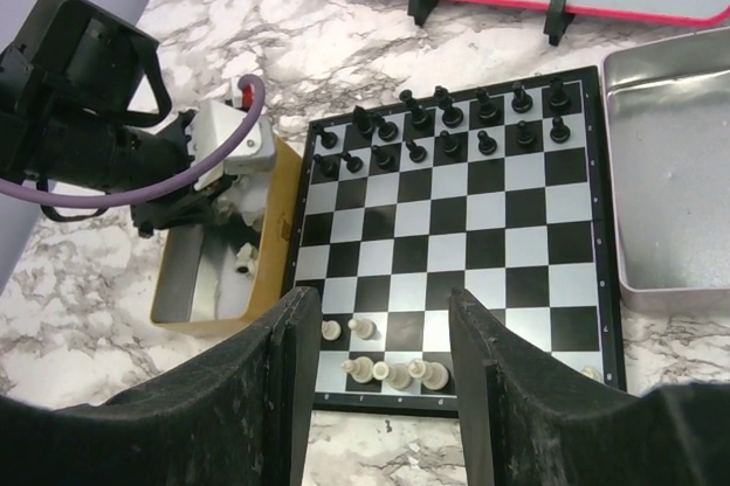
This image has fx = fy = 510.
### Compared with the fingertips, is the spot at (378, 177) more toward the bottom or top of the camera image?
top

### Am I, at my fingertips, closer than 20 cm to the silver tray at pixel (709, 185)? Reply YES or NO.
NO

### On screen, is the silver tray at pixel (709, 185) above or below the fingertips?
above

